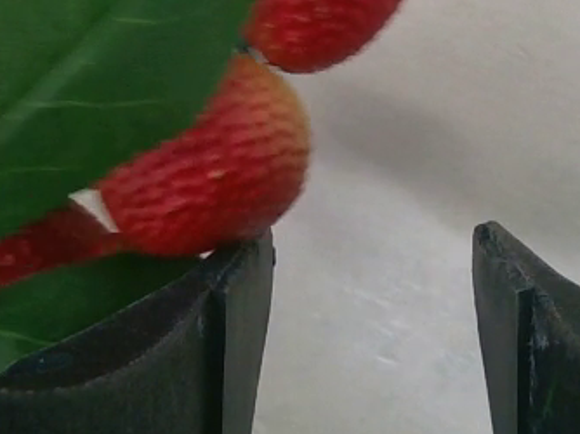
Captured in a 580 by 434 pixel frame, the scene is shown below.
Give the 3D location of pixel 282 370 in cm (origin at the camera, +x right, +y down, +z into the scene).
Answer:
(-0.2, 6.1, 28.2)

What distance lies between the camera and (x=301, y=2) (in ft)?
0.35

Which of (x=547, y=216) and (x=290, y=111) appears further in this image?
(x=547, y=216)

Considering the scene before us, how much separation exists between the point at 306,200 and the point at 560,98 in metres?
0.10

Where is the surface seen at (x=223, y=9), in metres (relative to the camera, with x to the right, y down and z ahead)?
(-0.009, -0.029, 0.094)

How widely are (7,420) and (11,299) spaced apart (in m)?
0.07

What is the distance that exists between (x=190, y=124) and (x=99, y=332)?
32mm

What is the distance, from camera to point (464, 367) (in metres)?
0.24

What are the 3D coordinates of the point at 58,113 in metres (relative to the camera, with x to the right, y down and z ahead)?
(-0.028, -0.013, 0.087)

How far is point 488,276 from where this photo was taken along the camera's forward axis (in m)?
0.13

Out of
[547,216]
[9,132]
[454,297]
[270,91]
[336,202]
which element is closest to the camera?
[9,132]

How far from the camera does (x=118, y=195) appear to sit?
0.372ft

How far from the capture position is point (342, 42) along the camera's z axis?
0.365 ft

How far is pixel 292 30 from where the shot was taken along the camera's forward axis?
0.11 metres

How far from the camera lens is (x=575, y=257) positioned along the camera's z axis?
21.2cm

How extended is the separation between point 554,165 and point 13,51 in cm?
17.6

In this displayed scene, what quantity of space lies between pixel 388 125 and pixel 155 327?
169 millimetres

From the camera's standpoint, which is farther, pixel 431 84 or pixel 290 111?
pixel 431 84

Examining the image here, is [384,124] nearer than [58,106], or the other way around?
[58,106]

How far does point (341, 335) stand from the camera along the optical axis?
0.27 m

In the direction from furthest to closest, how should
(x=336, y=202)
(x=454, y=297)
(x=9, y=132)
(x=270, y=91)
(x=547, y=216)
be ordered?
1. (x=336, y=202)
2. (x=454, y=297)
3. (x=547, y=216)
4. (x=270, y=91)
5. (x=9, y=132)

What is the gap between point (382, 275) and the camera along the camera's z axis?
252 millimetres

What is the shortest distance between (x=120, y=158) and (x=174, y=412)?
0.120ft
